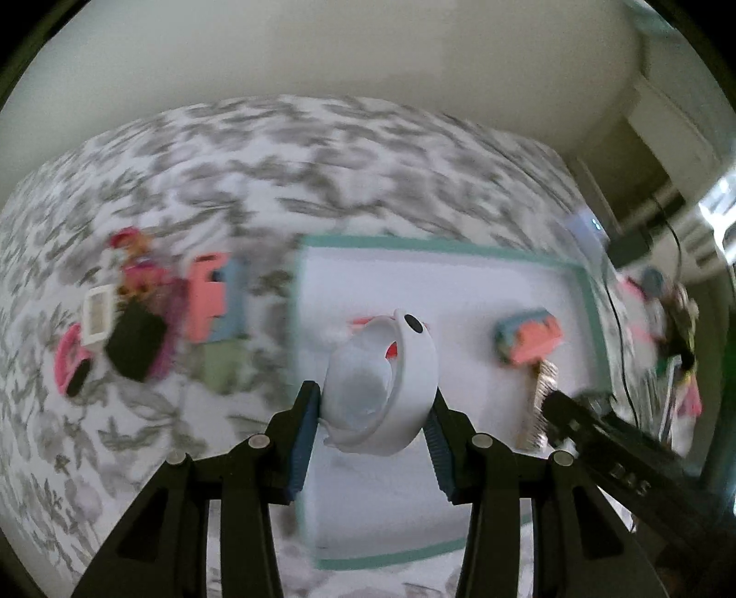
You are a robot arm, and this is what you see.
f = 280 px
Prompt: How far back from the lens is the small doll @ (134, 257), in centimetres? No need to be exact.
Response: Approximately 17 centimetres.

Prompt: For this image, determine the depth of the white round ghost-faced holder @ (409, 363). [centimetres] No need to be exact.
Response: 10 centimetres, roughly.

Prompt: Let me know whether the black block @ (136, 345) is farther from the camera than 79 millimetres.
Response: yes

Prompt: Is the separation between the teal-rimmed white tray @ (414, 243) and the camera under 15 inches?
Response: yes

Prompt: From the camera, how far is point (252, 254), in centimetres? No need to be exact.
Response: That's 22 centimetres.

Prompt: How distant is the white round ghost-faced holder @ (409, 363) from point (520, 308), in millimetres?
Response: Looks like 193 millimetres.

